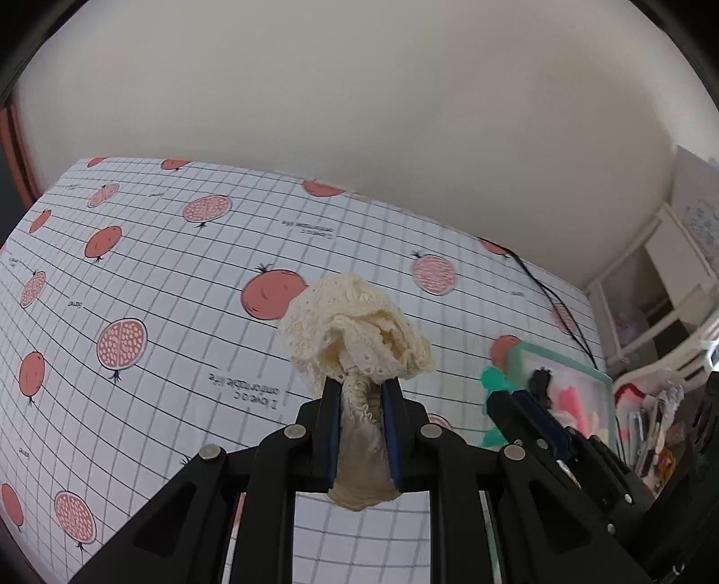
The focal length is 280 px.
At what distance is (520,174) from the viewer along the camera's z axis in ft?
1.219

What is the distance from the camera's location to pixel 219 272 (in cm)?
27.8

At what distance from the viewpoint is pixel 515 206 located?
1.390ft

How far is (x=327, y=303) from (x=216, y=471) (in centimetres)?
7.8

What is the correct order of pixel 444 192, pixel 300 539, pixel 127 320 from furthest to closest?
pixel 444 192 → pixel 127 320 → pixel 300 539

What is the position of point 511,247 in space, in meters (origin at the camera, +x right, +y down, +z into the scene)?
(0.314, -0.124, 0.495)

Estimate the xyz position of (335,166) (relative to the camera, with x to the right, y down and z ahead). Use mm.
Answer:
(-40, -251, 443)

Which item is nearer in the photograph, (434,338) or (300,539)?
(300,539)

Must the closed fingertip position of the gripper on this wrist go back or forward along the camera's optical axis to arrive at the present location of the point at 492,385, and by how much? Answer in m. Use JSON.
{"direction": "forward", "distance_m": 0.023}

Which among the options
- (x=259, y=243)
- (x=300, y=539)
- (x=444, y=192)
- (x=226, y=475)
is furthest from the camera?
(x=444, y=192)

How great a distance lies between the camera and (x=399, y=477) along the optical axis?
66 mm

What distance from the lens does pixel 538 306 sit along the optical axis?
36.5cm

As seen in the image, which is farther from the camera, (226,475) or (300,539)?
(300,539)

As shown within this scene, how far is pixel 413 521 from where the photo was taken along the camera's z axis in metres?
0.188

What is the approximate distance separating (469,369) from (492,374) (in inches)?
5.21

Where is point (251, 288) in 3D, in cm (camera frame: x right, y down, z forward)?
(-11.3, -2.1, 27.7)

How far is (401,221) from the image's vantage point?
383 millimetres

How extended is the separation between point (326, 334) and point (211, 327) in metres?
0.193

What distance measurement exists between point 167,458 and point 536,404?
0.284m

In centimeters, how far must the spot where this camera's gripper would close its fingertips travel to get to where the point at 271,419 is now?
12.7

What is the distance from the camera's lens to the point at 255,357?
0.786 ft

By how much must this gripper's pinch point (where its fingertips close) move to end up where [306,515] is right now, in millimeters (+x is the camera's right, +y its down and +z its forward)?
(-42, 135, 46)

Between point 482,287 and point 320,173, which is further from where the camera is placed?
point 320,173

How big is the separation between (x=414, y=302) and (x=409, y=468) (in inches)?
10.05

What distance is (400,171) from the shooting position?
1.407 ft

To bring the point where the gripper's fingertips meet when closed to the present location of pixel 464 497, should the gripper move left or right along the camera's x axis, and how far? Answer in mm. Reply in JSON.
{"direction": "right", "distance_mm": 26}

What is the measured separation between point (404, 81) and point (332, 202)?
0.222 metres
